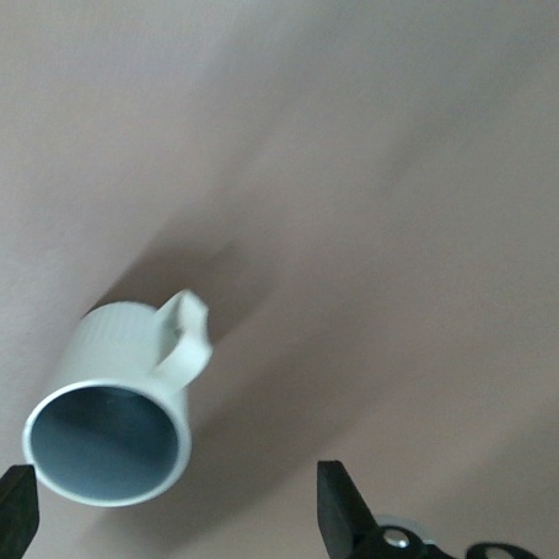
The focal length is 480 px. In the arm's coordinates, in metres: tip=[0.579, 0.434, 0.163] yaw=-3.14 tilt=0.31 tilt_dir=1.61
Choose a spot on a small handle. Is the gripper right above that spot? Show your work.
Small handle: at (186, 313)
Where the gripper would land: (186, 354)
Error right in the image ≈ -0.001 m
Error up in the image ≈ 0.000 m
Image right, in the arm's axes = (cos(yaw), sin(yaw)) = (cos(-3.14), sin(-3.14)) = (-1.000, -0.002)
Image up, in the arm's axes = (-sin(yaw), cos(yaw)) = (0.002, -1.000)
Move = error right × image right + error up × image up = -0.001 × (-1.000, -0.002) + 0.000 × (0.002, -1.000) = (0.001, 0.000) m
New position = tip + move = (0.579, 0.434) + (0.001, 0.000) = (0.580, 0.434) m
Length of the move = √(0.001² + 0.000²) = 0.001 m
Lined up (within 0.02 m)? 0.001 < 0.02, so yes
